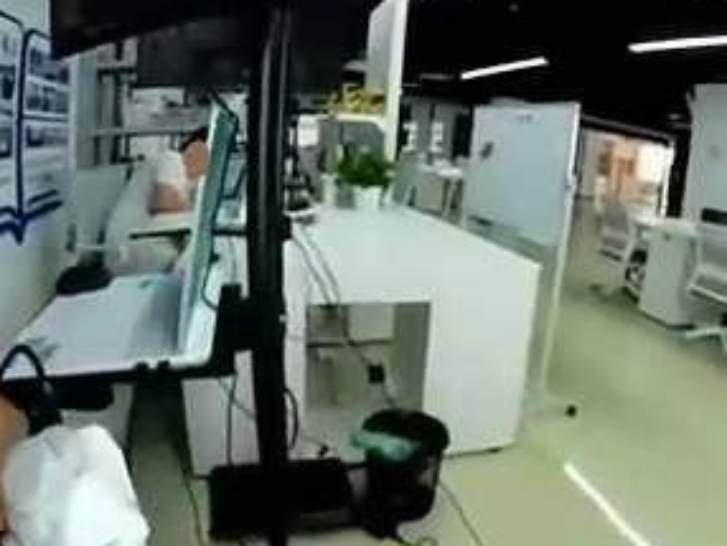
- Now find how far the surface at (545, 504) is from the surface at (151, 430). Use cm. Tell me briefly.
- The distance separating the surface at (151, 430) and the surface at (545, 504) is roughly 154.9 centimeters.
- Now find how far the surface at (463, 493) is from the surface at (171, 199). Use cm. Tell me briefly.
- The distance separating the surface at (171, 199) and the surface at (463, 493) is roughly 183.6 centimeters.
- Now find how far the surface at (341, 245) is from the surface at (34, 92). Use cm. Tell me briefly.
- The distance separating the surface at (34, 92) and the surface at (341, 245) is roughly 236.9 centimeters.
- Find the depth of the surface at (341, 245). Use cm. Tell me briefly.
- The camera sees the surface at (341, 245) at a depth of 195.9 centimeters.
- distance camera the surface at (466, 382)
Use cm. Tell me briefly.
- Looking through the camera, the surface at (466, 382) is about 183.7 centimeters away.
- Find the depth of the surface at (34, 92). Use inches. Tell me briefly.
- From where the picture was taken, the surface at (34, 92) is about 107.8 inches away.
